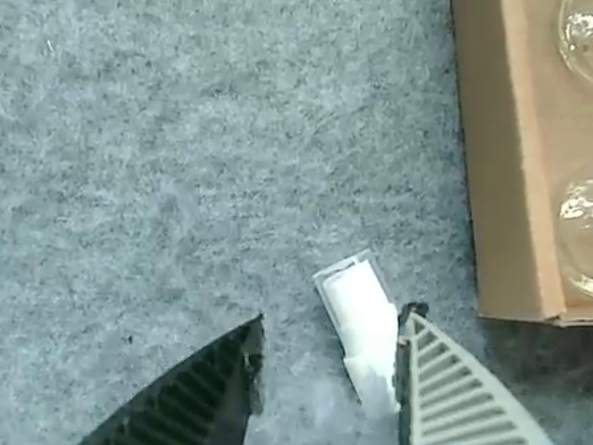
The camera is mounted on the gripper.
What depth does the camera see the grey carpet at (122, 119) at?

around 6.9 inches

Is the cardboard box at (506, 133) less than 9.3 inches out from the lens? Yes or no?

yes

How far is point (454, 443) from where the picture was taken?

around 3.6 inches

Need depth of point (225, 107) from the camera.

around 6.9 inches

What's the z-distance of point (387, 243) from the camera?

around 6.8 inches

